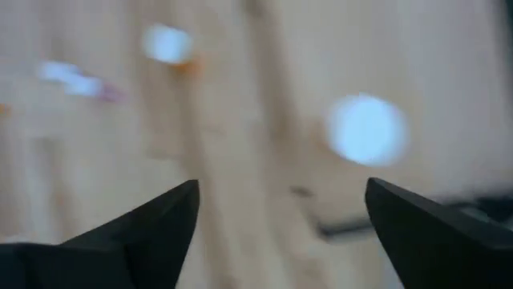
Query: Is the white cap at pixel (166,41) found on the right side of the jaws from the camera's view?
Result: no
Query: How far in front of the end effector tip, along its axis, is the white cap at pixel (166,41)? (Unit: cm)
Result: about 25.1 centimetres
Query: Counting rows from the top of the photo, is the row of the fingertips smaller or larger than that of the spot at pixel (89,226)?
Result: smaller
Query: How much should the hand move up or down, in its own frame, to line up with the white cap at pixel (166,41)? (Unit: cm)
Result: 6.3 centimetres up
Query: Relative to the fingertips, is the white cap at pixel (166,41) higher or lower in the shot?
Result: higher
